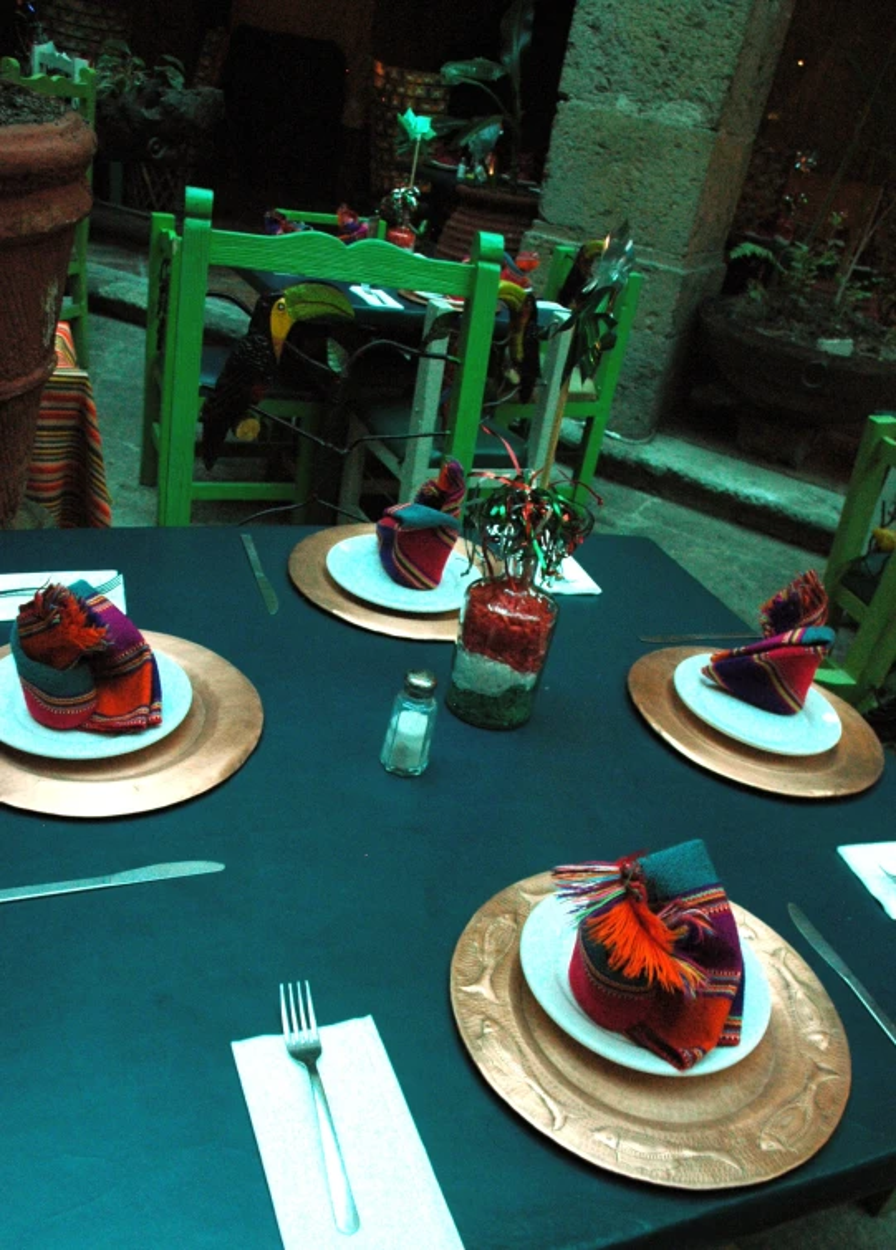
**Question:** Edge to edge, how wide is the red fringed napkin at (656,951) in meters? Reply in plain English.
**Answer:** The breadth of the red fringed napkin at (656,951) is about 0.130 m.

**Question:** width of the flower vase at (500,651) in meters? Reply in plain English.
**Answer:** The span of the flower vase at (500,651) from edge to edge is 0.086 m.

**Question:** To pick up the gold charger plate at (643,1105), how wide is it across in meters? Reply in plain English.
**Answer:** The width of the gold charger plate at (643,1105) is 0.292 m.

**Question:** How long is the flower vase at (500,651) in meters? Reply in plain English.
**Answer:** Based on the photo, the length of the flower vase at (500,651) is estimated at 0.158 m.

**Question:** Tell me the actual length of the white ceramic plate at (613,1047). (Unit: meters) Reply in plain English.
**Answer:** Tip to tip, the white ceramic plate at (613,1047) measures about 0.193 m.

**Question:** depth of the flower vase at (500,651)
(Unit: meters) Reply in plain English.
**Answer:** The photo places the flower vase at (500,651) at a depth of 1.404 m.

